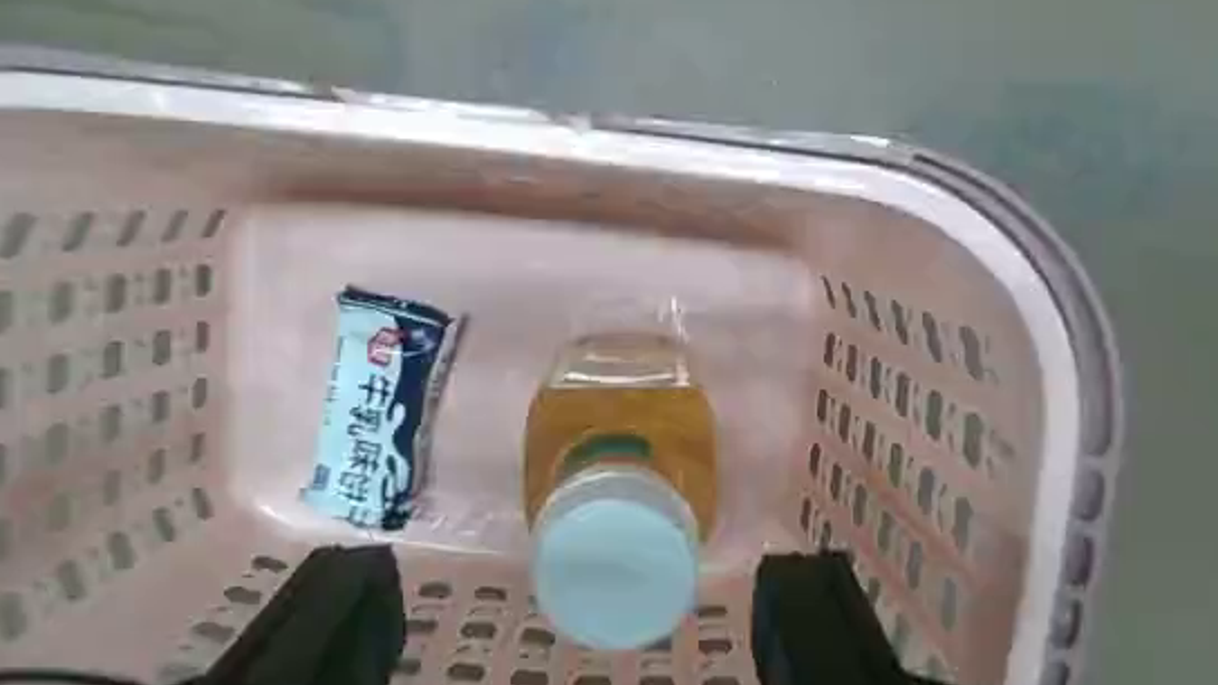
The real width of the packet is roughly 4.0 centimetres.
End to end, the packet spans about 8.9 centimetres.
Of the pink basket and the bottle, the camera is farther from the bottle.
